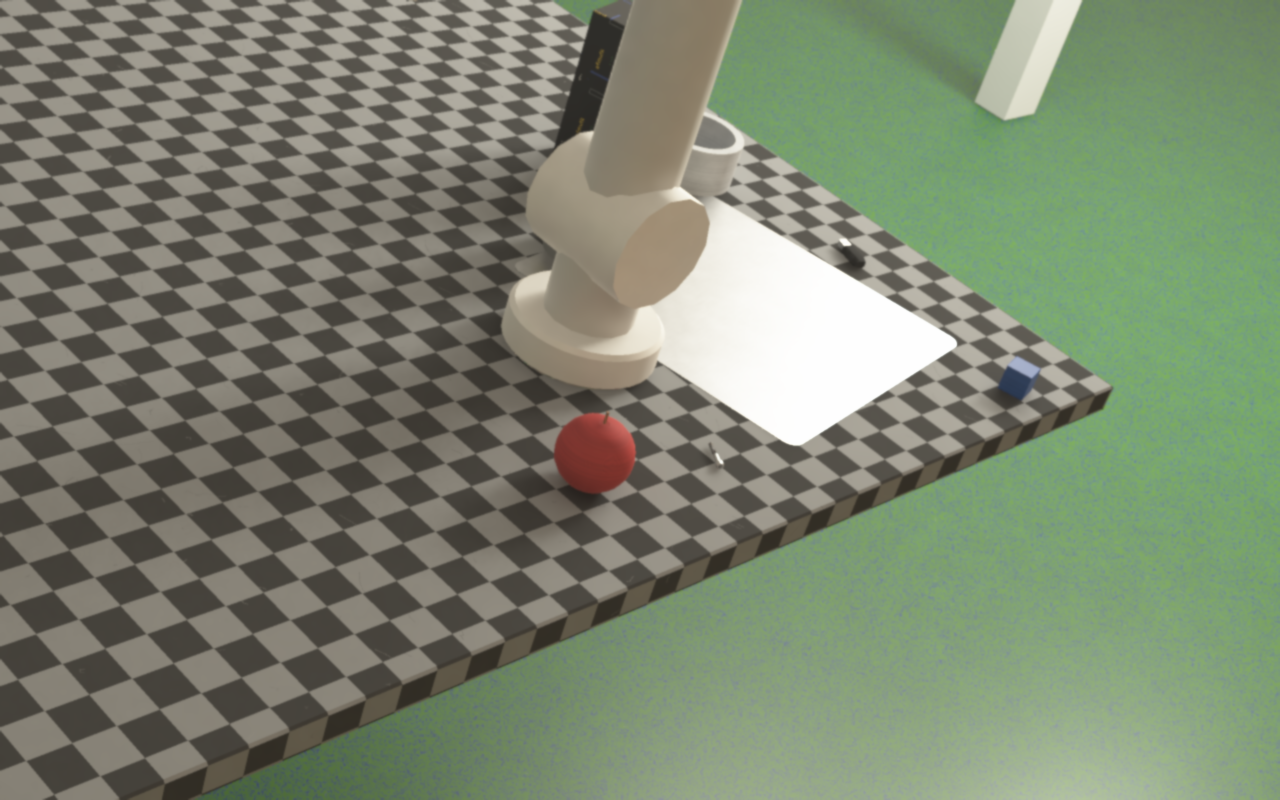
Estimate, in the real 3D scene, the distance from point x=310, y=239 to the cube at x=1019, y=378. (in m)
0.64

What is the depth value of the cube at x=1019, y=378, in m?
1.83

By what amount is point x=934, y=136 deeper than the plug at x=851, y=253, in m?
2.01

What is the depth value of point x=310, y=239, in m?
1.73

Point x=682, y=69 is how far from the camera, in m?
1.53

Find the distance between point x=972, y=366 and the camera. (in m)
1.87

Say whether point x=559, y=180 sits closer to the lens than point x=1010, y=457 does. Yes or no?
Yes.

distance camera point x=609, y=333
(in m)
1.65

